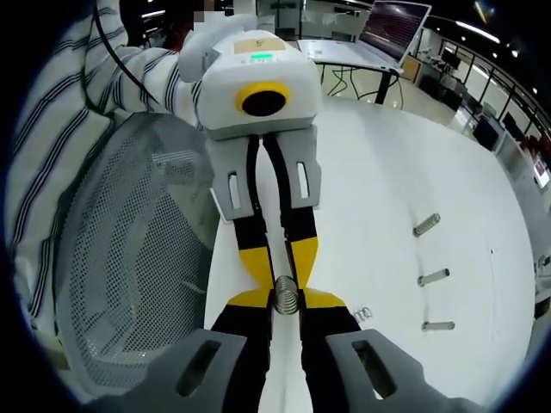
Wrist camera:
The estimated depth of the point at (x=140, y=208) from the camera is 174 mm.
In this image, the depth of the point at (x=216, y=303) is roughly 196 mm.
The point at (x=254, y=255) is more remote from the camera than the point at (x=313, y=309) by 43 mm.
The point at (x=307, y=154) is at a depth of 129 mm.
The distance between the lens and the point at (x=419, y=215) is 252 mm.
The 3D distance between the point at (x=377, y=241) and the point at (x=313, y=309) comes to 194 mm.
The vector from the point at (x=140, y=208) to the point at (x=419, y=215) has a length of 419 mm.
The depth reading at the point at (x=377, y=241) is 234 mm.
